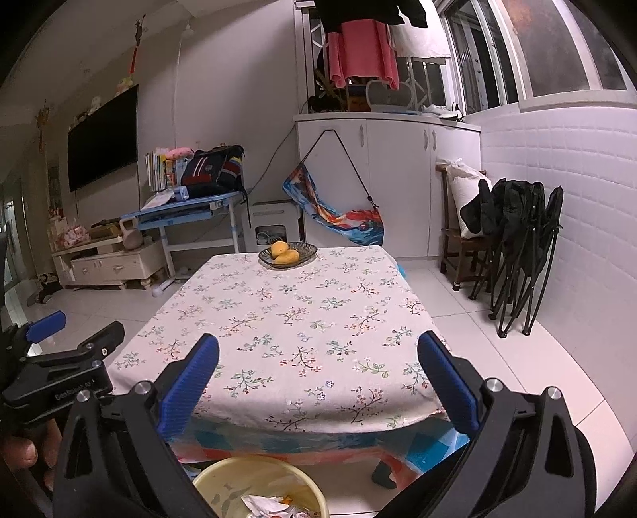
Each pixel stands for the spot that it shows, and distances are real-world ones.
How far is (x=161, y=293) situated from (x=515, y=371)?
6.553ft

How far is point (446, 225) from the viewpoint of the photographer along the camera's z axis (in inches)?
55.12

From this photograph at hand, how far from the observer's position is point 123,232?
1.342m

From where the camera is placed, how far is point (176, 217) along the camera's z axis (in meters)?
1.198

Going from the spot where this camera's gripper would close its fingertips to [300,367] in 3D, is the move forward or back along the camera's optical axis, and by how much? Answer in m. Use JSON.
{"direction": "forward", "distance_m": 0.149}

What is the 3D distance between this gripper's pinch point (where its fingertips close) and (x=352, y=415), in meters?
0.167

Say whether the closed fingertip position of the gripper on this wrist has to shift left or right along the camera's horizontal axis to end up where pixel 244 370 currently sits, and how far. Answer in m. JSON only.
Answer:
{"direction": "left", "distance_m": 0.092}

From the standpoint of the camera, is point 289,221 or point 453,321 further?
point 289,221

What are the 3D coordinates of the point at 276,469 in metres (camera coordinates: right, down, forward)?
(-0.070, 0.330, 0.296)

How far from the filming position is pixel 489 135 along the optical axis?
3.582 feet

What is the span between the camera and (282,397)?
0.774 ft

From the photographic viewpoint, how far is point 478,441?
0.042m

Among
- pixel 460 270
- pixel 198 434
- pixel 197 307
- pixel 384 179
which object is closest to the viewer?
pixel 198 434

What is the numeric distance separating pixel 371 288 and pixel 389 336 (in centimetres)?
15.0

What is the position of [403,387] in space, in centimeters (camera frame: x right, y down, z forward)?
(9.2, 13.0, 23.1)

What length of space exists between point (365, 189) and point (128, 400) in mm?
1440

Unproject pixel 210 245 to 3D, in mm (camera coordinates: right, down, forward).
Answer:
(-730, -152, 1545)

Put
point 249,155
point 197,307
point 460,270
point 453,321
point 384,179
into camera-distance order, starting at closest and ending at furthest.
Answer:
point 197,307 → point 453,321 → point 460,270 → point 384,179 → point 249,155

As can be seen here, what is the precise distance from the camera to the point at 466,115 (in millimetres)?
1327

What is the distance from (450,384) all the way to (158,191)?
6.161ft

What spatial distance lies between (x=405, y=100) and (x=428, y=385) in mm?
1777

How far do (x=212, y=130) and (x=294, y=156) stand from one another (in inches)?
25.34

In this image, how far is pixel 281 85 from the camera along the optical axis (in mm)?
1329

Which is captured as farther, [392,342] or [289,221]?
[289,221]

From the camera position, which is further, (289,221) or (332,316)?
(289,221)

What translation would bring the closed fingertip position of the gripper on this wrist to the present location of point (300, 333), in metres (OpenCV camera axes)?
(-0.027, 0.058, 0.217)

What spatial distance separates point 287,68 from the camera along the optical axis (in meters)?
1.284
